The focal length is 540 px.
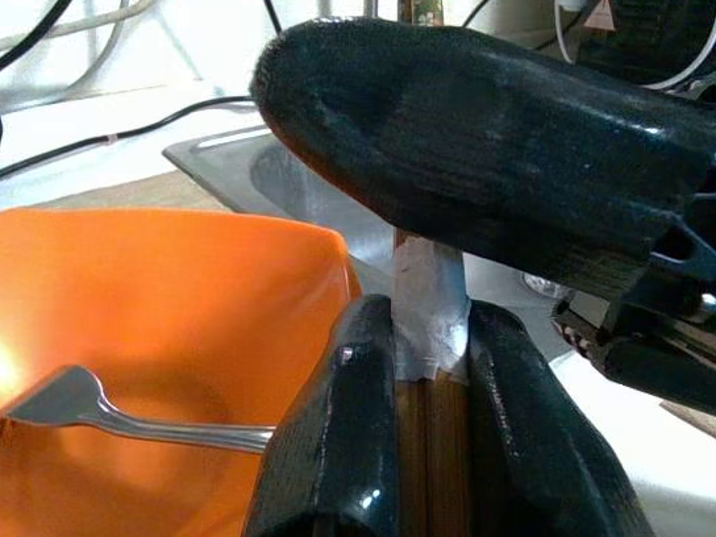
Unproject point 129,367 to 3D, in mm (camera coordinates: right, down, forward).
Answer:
(-95, 42, 226)

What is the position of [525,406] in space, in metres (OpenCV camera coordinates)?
(0.021, 0.017, 0.065)

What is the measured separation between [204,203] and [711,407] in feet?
1.162

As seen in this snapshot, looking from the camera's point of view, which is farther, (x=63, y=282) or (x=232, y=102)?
(x=232, y=102)

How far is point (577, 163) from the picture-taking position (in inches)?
2.61

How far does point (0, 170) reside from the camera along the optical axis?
0.429 m

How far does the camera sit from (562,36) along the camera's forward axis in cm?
74.7

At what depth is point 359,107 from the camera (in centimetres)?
7.1

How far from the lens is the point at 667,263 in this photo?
79 millimetres

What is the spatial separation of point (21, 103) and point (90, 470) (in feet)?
1.338

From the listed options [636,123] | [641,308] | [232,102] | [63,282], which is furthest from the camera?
[232,102]

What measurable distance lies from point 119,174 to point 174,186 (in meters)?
0.064

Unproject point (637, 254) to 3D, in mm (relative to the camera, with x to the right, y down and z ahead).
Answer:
(37, -2, 69)

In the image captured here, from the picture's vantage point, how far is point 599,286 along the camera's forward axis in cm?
7.7

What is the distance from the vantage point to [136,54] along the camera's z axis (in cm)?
51.5

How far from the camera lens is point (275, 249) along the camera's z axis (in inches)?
8.81

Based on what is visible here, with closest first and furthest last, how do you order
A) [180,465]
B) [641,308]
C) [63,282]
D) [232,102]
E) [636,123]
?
1. [636,123]
2. [641,308]
3. [180,465]
4. [63,282]
5. [232,102]

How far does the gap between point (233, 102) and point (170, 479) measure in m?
0.470

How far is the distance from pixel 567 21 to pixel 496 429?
0.814m

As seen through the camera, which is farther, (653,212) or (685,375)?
(685,375)

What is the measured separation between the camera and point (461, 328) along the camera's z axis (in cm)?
8.0

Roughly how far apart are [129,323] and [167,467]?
0.226 ft

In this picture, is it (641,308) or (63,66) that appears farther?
(63,66)
